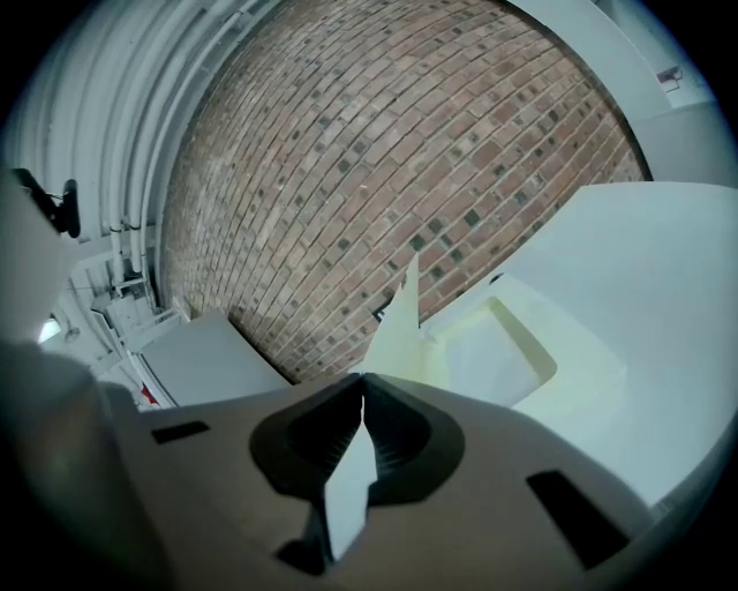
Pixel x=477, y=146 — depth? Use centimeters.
39.0 centimeters.
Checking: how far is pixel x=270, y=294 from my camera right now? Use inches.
30.7 inches.
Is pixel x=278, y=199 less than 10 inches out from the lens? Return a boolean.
False
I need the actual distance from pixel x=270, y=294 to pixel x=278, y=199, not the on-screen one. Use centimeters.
43.9 centimeters.
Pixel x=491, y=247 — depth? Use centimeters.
48.8 centimeters.
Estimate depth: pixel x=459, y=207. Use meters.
0.475 meters.
